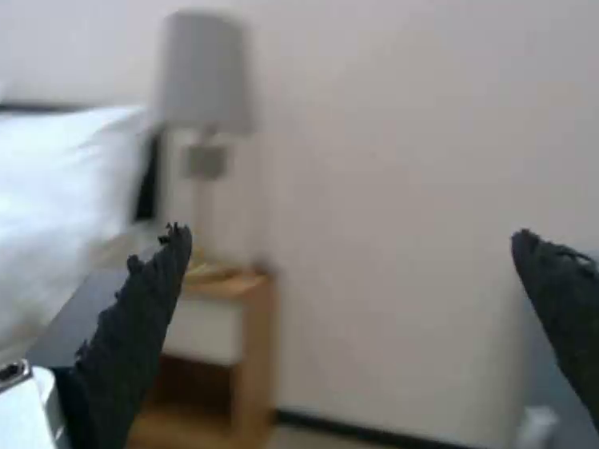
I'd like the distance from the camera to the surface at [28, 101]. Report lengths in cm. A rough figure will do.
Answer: Approximately 172 cm
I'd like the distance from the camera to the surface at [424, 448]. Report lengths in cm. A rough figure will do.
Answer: Approximately 130 cm
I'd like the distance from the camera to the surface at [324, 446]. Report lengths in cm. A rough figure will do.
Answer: Approximately 133 cm
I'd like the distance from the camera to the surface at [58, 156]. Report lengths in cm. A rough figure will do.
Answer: Approximately 131 cm
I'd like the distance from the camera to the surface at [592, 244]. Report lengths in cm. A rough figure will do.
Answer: Approximately 114 cm
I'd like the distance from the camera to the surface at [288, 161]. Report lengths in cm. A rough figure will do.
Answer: Approximately 142 cm
